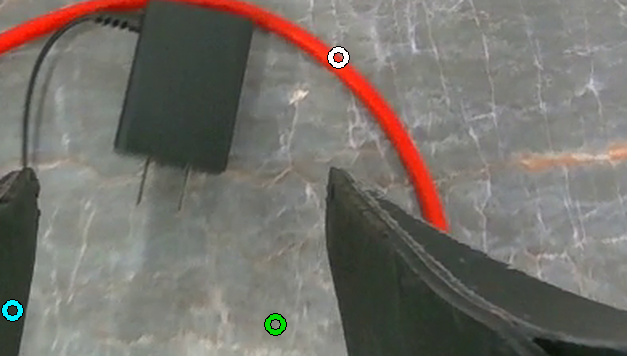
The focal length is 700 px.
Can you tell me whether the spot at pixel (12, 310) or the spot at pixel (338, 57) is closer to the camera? spot at pixel (12, 310)
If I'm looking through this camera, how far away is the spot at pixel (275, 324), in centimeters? 23.5
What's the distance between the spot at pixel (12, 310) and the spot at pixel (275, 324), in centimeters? 12.4
